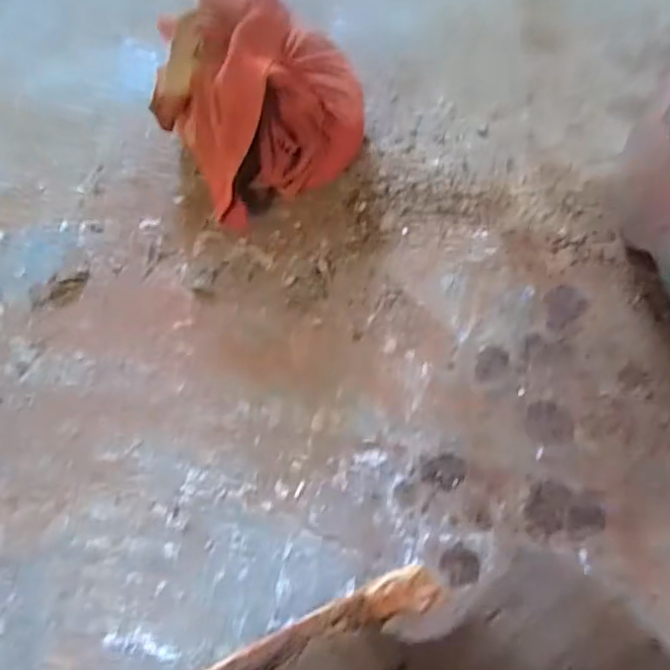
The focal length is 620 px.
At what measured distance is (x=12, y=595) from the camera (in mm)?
464

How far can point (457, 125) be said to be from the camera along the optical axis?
0.60m

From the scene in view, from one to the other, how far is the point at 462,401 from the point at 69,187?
16.42 inches

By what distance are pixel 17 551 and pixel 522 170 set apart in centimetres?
54.3

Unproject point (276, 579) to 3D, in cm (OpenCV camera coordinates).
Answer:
(-4.3, 18.1, 46.1)

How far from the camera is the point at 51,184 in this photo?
0.59 m

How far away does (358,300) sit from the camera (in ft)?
1.76

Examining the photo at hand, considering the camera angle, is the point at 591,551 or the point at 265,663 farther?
the point at 591,551

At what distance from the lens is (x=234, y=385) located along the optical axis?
51.5 cm

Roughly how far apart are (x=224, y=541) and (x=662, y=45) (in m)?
0.64

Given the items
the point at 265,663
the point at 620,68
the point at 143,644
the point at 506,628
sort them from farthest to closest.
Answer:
the point at 620,68
the point at 143,644
the point at 265,663
the point at 506,628

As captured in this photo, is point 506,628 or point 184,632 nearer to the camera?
point 506,628

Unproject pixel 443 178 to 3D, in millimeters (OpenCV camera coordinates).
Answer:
(102, -148, 583)

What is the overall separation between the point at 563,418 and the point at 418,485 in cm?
12.8

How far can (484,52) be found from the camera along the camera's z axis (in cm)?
64.2

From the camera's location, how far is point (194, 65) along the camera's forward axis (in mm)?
490

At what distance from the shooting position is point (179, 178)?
23.16 inches

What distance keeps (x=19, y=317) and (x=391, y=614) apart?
1.367 feet

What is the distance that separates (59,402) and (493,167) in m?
0.44

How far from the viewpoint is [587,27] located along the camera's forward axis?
0.66m

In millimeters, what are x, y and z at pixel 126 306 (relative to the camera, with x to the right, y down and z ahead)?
(-184, -25, 541)

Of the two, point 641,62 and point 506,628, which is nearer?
point 506,628

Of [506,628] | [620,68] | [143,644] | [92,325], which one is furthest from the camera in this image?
[620,68]
